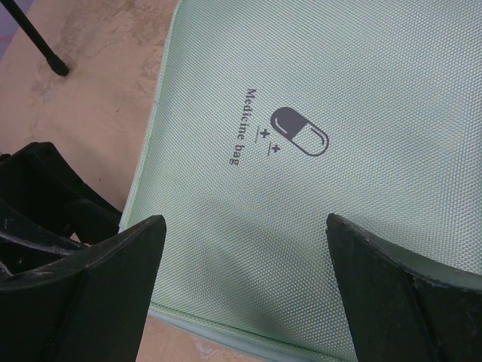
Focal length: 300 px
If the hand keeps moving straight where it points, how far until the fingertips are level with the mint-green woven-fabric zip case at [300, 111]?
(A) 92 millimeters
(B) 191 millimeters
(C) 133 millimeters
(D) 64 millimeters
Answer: D
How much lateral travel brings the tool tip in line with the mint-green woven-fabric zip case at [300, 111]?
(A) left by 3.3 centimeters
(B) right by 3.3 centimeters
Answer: B
